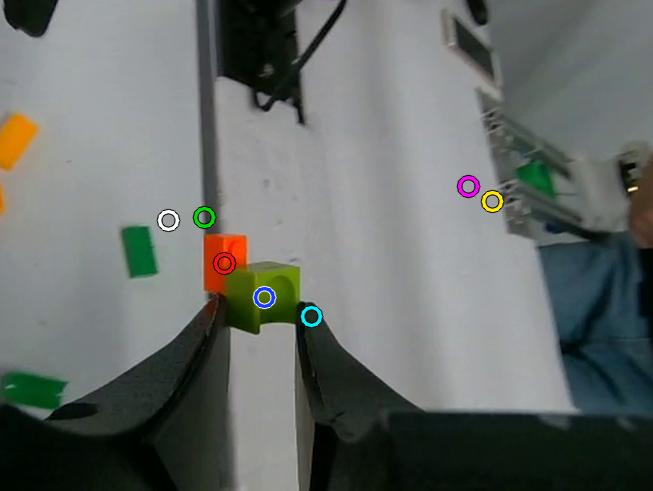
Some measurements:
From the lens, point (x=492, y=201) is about 30.6in away.
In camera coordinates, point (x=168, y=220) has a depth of 14.2in.
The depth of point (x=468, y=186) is 28.8in.
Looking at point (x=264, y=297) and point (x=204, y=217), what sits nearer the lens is point (x=264, y=297).
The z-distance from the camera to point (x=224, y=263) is 5.5in.
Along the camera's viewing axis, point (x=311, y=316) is 5.2in out.
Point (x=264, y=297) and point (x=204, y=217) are 10.4in apart.
